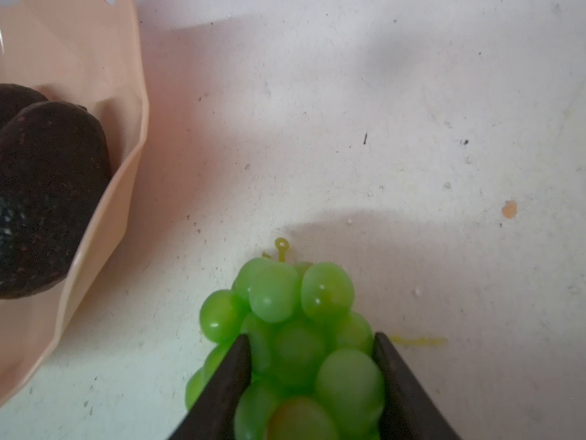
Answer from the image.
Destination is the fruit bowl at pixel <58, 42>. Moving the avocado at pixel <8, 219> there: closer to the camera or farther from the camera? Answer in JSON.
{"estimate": "farther"}
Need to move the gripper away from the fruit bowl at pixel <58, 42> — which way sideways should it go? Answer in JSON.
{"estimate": "right"}
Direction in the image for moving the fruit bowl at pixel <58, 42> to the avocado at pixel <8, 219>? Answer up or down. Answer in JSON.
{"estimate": "down"}
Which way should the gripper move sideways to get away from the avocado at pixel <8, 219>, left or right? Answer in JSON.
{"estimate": "right"}
